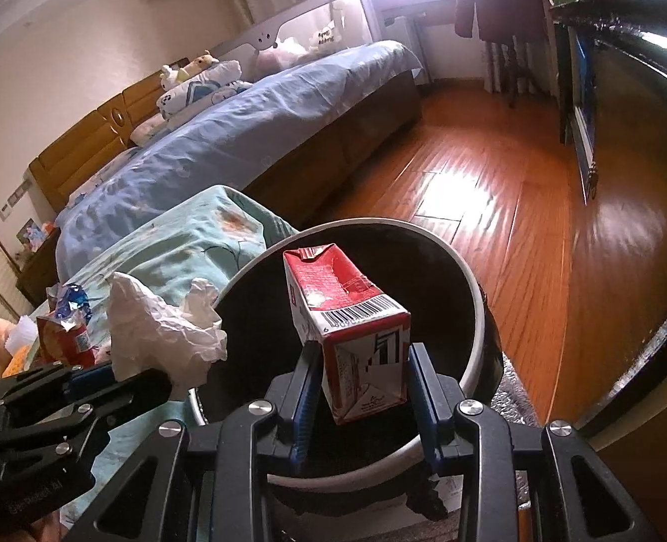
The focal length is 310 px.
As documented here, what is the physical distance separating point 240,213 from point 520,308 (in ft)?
2.04

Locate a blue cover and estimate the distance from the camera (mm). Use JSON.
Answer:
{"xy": [256, 128], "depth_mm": 781}

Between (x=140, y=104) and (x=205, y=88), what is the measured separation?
3.559ft

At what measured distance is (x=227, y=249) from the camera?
320mm

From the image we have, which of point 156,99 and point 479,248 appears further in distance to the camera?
point 156,99

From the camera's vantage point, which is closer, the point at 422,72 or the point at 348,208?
the point at 348,208

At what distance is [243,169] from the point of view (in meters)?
0.78

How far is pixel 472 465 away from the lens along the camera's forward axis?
56 mm

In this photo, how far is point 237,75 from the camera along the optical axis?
1.54 m

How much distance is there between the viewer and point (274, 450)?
7.0cm

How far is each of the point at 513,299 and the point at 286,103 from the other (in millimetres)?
853

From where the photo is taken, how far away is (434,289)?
0.21 meters

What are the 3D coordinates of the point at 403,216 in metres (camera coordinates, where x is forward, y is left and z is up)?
(1.005, -0.234, 0.182)

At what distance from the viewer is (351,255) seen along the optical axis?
25.5cm

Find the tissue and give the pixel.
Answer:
(156, 322)

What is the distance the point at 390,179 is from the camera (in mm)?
1202

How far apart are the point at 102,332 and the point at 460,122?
5.649ft

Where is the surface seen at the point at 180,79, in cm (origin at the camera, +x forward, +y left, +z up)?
(146.9, 97.3, 116.6)

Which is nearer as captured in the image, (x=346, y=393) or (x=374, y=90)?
(x=346, y=393)
